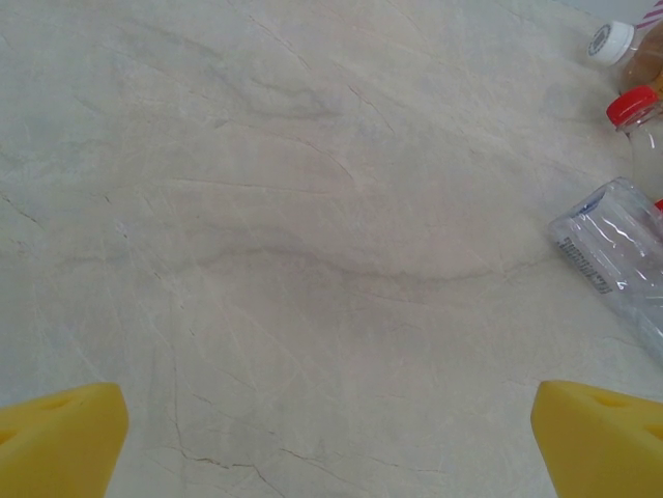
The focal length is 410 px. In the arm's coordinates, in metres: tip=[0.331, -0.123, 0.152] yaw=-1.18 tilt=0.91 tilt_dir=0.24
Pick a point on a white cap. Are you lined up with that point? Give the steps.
White cap: pixel (611, 42)
Spot straight below the gripper: (279, 424)
Offset right in the picture: about 0.241 m
Offset up in the picture: about 0.272 m
Picture right, in the arm's axes = (cos(yaw), sin(yaw)) = (cos(-1.18), sin(-1.18)) = (0.381, -0.925)
Picture up, in the arm's axes = (-sin(yaw), cos(yaw)) = (0.925, 0.381)
Move = offset right * picture right + offset up * picture up = 0.241 * (0.381, -0.925) + 0.272 * (0.925, 0.381) = (0.343, -0.119) m
New position = tip + move = (0.331, -0.123) + (0.343, -0.119) = (0.674, -0.242) m
Length of the move = sqrt(0.343^2 + (-0.119)^2) = 0.363 m
Lined up (within 0.02 m)? 0.363 >= 0.02, so no
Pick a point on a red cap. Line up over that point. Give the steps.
Red cap: pixel (638, 99)
Spot straight below the gripper: (279, 424)
Offset right in the picture: about 0.244 m
Offset up in the picture: about 0.213 m
Picture right, in the arm's axes = (cos(yaw), sin(yaw)) = (cos(-1.18), sin(-1.18)) = (0.381, -0.925)
Picture up, in the arm's axes = (-sin(yaw), cos(yaw)) = (0.925, 0.381)
Move = offset right * picture right + offset up * picture up = 0.244 * (0.381, -0.925) + 0.213 * (0.925, 0.381) = (0.290, -0.145) m
New position = tip + move = (0.331, -0.123) + (0.290, -0.145) = (0.621, -0.268) m
Length of the move = sqrt(0.290^2 + (-0.145)^2) = 0.324 m
Already lined up (within 0.02 m)? 0.324 >= 0.02, so no
